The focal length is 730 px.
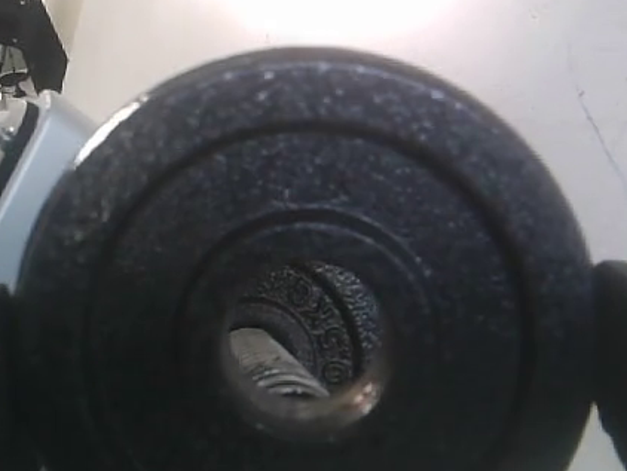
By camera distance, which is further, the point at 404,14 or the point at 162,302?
the point at 404,14

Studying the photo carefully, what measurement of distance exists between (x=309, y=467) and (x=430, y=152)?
1.77 inches

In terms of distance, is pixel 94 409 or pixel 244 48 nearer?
pixel 94 409

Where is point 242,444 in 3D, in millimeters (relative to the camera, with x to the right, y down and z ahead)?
(-9, 28, 101)

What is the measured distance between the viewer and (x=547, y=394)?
10.4cm

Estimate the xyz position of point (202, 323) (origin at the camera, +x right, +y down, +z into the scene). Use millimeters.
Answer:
(-15, 12, 98)

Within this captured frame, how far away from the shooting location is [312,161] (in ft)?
0.316

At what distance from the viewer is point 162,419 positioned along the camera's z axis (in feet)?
0.326

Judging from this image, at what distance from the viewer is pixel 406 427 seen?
102 millimetres

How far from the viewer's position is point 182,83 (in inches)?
3.68

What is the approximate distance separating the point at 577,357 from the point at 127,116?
2.70 inches

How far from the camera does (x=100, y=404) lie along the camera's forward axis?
0.324 ft

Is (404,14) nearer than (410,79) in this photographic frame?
No

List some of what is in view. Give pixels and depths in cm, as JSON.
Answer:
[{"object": "plate", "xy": [437, 228], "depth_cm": 9.9}]

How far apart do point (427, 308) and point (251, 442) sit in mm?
29

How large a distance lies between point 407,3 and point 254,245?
0.260 meters

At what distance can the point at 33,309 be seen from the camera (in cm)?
9.6

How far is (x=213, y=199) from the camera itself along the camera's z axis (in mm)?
96
